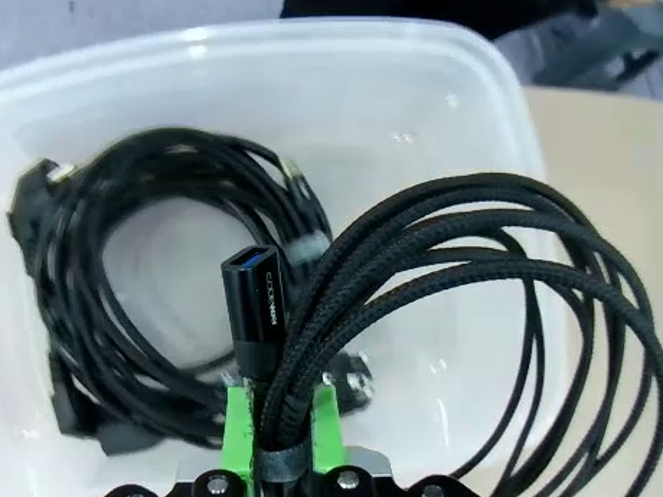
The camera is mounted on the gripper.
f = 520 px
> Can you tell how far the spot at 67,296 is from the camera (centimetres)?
24.7 cm
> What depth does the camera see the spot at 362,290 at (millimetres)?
130 mm
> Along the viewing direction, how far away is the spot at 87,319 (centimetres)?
24.6 cm
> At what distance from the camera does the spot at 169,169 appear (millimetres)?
274 mm
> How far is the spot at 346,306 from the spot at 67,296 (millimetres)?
184 mm
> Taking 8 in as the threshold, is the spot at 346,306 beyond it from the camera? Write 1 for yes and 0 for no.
0
